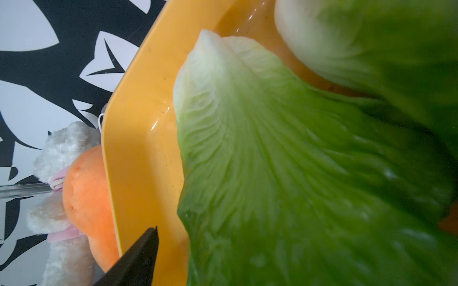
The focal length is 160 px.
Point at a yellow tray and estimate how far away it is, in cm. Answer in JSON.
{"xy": [139, 136], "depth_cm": 23.7}
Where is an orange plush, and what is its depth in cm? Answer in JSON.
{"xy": [85, 195], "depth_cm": 18.9}
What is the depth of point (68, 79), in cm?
29.5
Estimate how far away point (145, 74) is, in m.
0.182
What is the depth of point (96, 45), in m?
0.262
